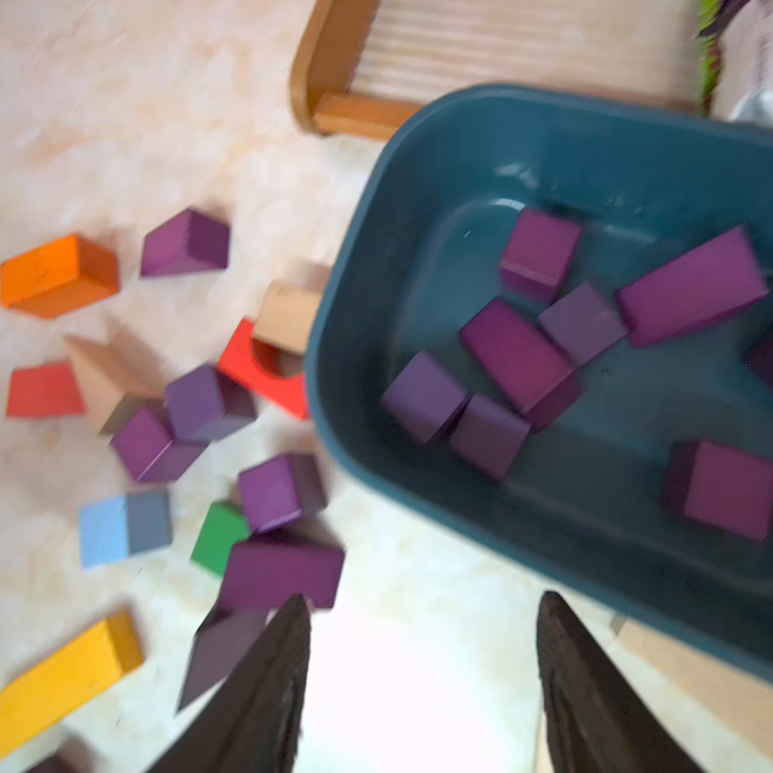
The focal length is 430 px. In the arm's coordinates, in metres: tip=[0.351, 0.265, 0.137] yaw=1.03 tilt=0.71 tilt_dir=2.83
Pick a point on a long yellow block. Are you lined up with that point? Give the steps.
Long yellow block: at (100, 658)
Where the gripper would land if it went straight down: (469, 540)
Offset right in the image ≈ -0.193 m
Offset up in the image ≈ -0.059 m
Image right, in the arm's axes = (cos(yaw), sin(yaw)) = (cos(1.03), sin(1.03)) = (0.515, 0.857)
Image up, in the arm's axes = (-sin(yaw), cos(yaw)) = (-0.857, 0.515)
Move = offset right * image right + offset up * image up = -0.193 * (0.515, 0.857) + (-0.059) * (-0.857, 0.515) = (-0.049, -0.196) m
New position = tip + move = (0.351, 0.265) + (-0.049, -0.196) = (0.302, 0.069) m
Distance to move = sqrt((-0.049)^2 + (-0.196)^2) = 0.202 m
Lined up (within 0.02 m)? 0.202 >= 0.02, so no
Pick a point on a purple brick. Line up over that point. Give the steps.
Purple brick: at (525, 363)
Where the gripper would land if it went straight down: (469, 540)
Offset right in the image ≈ 0.030 m
Offset up in the image ≈ 0.076 m
Image right, in the arm's axes = (cos(yaw), sin(yaw)) = (cos(1.03), sin(1.03)) = (0.515, 0.857)
Image up, in the arm's axes = (-sin(yaw), cos(yaw)) = (-0.857, 0.515)
Move = offset right * image right + offset up * image up = 0.030 * (0.515, 0.857) + 0.076 * (-0.857, 0.515) = (-0.050, 0.065) m
New position = tip + move = (0.351, 0.265) + (-0.050, 0.065) = (0.301, 0.330) m
Distance to move = sqrt((-0.050)^2 + 0.065^2) = 0.082 m
Already lined up (within 0.02 m)? 0.082 >= 0.02, so no
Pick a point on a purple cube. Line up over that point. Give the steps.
Purple cube: at (701, 288)
Where the gripper would land if it went straight down: (469, 540)
Offset right in the image ≈ 0.103 m
Offset up in the image ≈ 0.101 m
Image right, in the arm's axes = (cos(yaw), sin(yaw)) = (cos(1.03), sin(1.03)) = (0.515, 0.857)
Image up, in the arm's axes = (-sin(yaw), cos(yaw)) = (-0.857, 0.515)
Move = offset right * image right + offset up * image up = 0.103 * (0.515, 0.857) + 0.101 * (-0.857, 0.515) = (-0.034, 0.140) m
New position = tip + move = (0.351, 0.265) + (-0.034, 0.140) = (0.317, 0.405) m
Distance to move = sqrt((-0.034)^2 + 0.140^2) = 0.144 m
Already lined up (within 0.02 m)? 0.144 >= 0.02, so no
